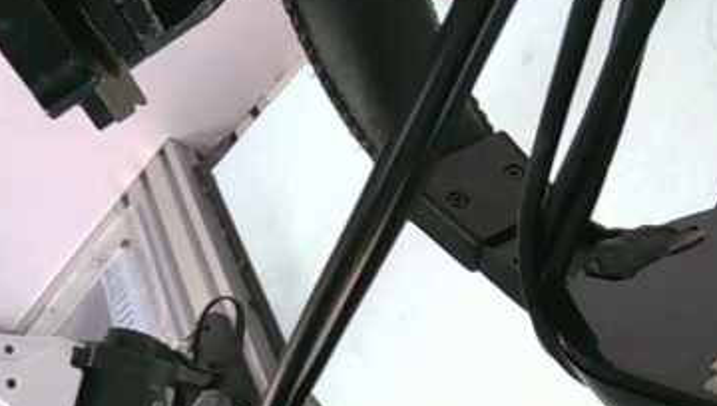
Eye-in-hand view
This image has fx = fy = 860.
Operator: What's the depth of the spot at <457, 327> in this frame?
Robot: 49 cm
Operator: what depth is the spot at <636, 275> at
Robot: 15 cm
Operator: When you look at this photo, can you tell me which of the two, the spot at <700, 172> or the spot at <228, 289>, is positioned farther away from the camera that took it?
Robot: the spot at <228, 289>
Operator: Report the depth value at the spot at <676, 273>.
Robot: 15 cm
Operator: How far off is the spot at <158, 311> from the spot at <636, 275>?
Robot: 58 cm
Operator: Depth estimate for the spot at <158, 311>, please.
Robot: 69 cm
